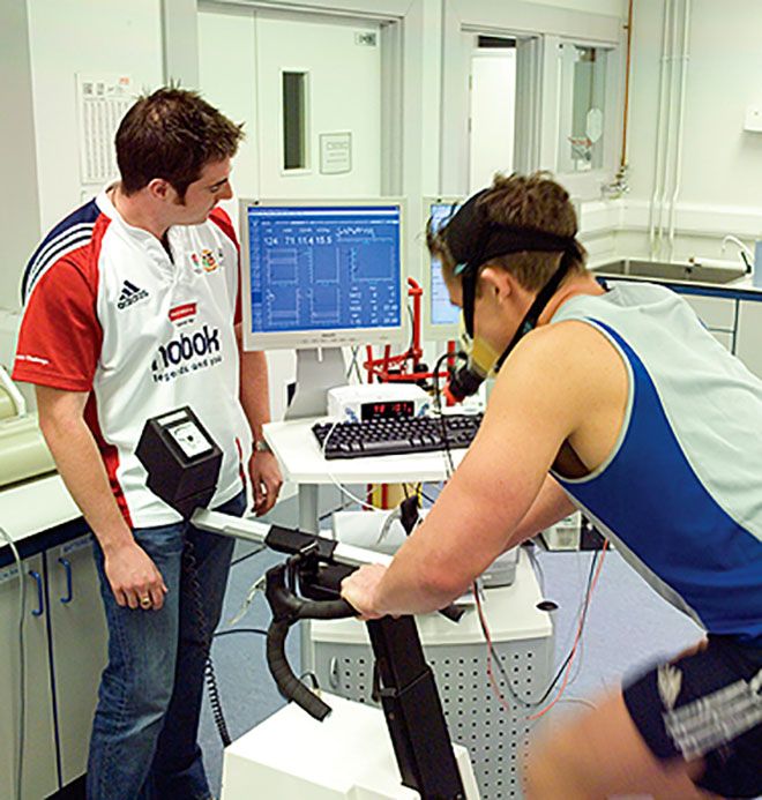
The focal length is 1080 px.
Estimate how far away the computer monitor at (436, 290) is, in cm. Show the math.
Edge pixels: (442, 197), (442, 340)
Actual size ≈ 37.1 cm
Size in pixels = 340 - 197 = 143 px
Depth = focal length · actual size / size in pixels = 1080 · 37.1 / 143 = 280.2 cm
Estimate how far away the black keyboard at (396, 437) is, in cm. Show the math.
Edge pixels: (316, 442), (476, 431)
Actual size ≈ 35.6 cm
Size in pixels = √((476 - 316)² + (442 - 431)²) = 160 px
Depth = focal length · actual size / size in pixels = 1080 · 35.6 / 160 = 240.3 cm
